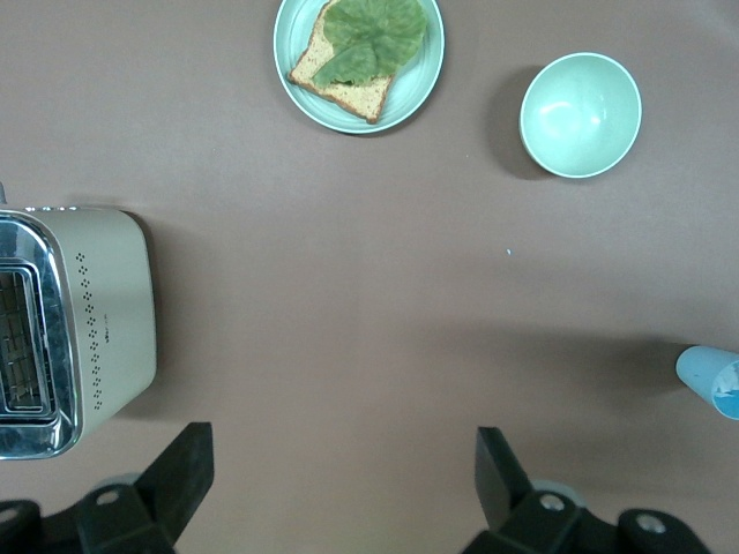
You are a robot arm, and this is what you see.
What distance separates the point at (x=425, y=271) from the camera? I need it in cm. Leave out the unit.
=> 58.5
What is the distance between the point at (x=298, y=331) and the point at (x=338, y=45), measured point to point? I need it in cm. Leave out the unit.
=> 35.6
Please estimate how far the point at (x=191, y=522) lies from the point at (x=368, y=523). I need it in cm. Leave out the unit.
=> 26.3
